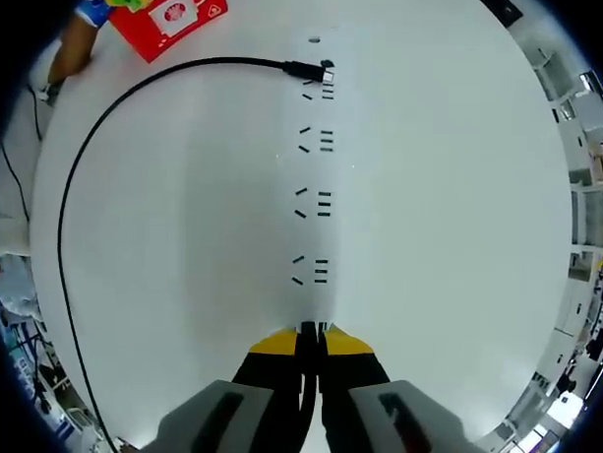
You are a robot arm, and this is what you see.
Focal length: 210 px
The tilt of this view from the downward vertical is 1°.
